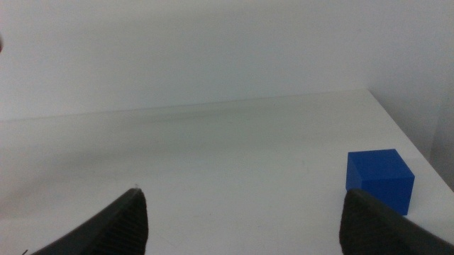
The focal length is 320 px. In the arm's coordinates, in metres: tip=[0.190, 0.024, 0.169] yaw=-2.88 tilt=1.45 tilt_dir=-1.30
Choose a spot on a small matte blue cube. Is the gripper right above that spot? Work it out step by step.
Small matte blue cube: pixel (380, 180)
Spot straight below the gripper: below the image
Offset right in the image ≈ 0.129 m
Offset up in the image ≈ 0.157 m
Image right, in the arm's axes = (cos(yaw), sin(yaw)) = (cos(-2.88), sin(-2.88)) = (-0.966, -0.259)
Image up, in the arm's axes = (-sin(yaw), cos(yaw)) = (0.259, -0.966)
Move = offset right × image right + offset up × image up = 0.129 × (-0.966, -0.259) + 0.157 × (0.259, -0.966) = (-0.084, -0.185) m
Goal = tip + move = (0.190, 0.024) + (-0.084, -0.185) = (0.106, -0.161) m
Length of the move = √((-0.084)² + (-0.185)²) = 0.203 m
Lined up (within 0.02 m)? 0.203 ≥ 0.02, so no
